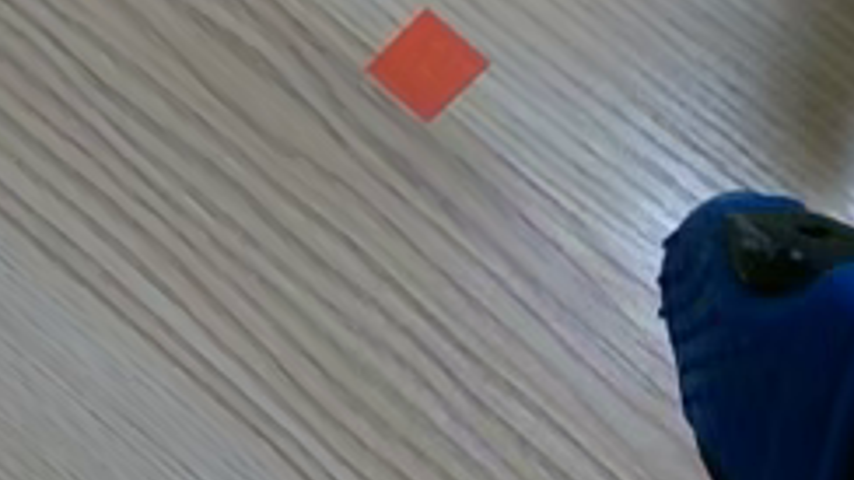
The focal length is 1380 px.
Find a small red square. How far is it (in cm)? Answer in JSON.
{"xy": [432, 64], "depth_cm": 31.3}
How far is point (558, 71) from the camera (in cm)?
31.5
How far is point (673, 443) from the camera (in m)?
0.296
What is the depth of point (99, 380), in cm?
29.2
